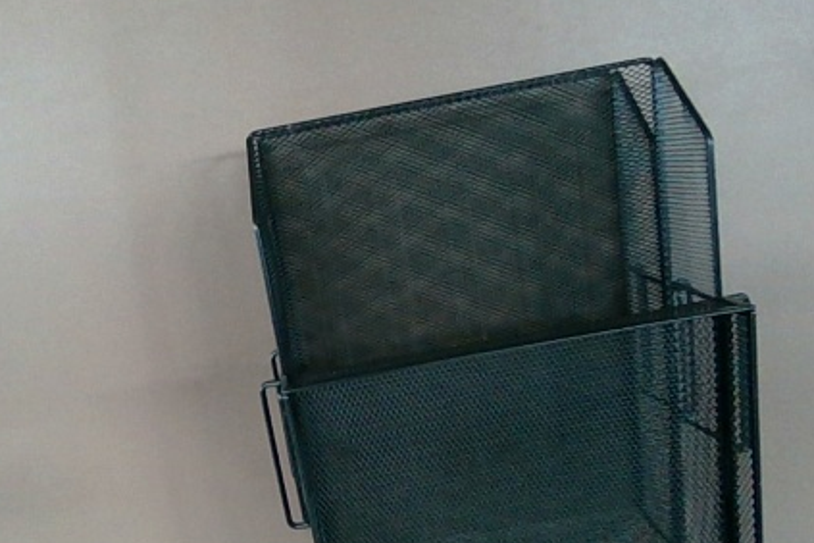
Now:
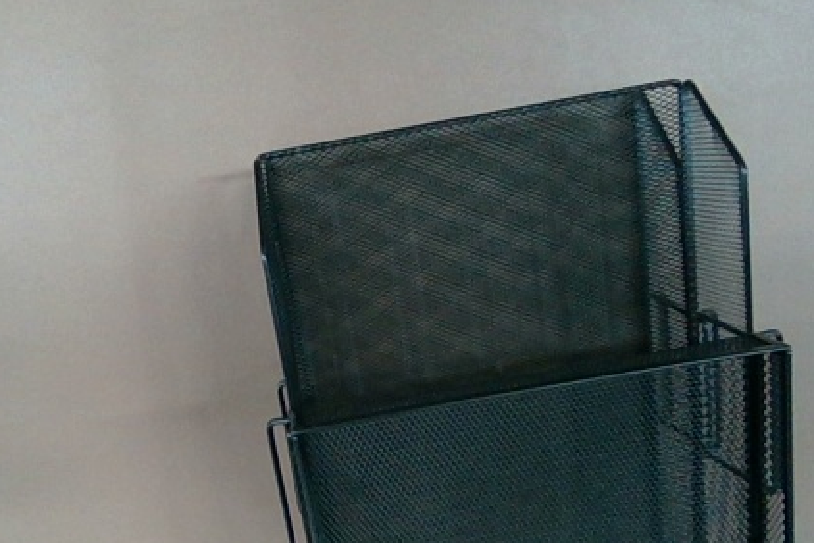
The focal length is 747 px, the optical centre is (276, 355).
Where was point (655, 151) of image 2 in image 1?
[630, 127]
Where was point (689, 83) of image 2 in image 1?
[661, 61]
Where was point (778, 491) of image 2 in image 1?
[746, 448]
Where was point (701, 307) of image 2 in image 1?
[675, 276]
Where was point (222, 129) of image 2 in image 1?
[216, 111]
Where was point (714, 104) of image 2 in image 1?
[687, 82]
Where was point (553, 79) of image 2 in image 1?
[533, 61]
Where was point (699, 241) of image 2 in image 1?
[672, 212]
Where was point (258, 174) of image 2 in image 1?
[251, 150]
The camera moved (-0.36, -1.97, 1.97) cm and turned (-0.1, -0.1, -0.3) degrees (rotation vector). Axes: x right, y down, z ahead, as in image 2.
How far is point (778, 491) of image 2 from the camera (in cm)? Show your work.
Match in image 1: (746, 448)
Lens distortion: small
Corrected for the turn = (746, 448) rotated by (0.1, 0.1, 0.3) degrees = (747, 449)
Shift in y = 449 - 491 = -42 px
Pixels from centre = 449 - 355 = 94 px
Depth = (focal length * move down - pixels from centre * move ahead) / shift = (747 * (-1.97) - 94 * 1.97) / (-42) = (-1471.59 - 185.18) / (-42) = -1656.77 / (-42) = 39.4 cm
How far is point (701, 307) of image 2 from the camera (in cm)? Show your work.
Match in image 1: (675, 276)
Lens distortion: small
Corrected for the turn = (675, 276) rotated by (0.1, 0.1, 0.3) degrees = (677, 277)
Shift in y = 277 - 307 = -30 px
Pixels from centre = 277 - 355 = -78 px
Depth = (focal length * move down - pixels from centre * move ahead) / shift = (747 * (-1.97) - (-78) * 1.97) / (-30) = (-1471.59 - (-153.66)) / (-30) = -1317.93 / (-30) = 43.9 cm
